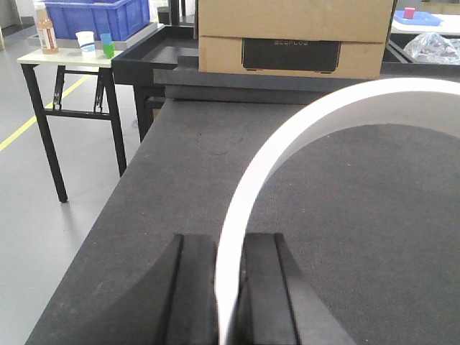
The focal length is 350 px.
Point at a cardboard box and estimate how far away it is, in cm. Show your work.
Position in the image: (295, 37)
Opposite edges: (198, 39), (387, 39)
Size in pixels = 387 - 198 = 189 px
True size: about 49.4 cm
Depth = focal length * true size / size in pixels = 350 * 49.4 / 189 = 91.5 cm
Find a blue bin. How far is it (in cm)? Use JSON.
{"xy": [94, 16], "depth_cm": 167.3}
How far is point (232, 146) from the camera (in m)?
0.79
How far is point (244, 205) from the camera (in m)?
0.10
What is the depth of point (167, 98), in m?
1.05
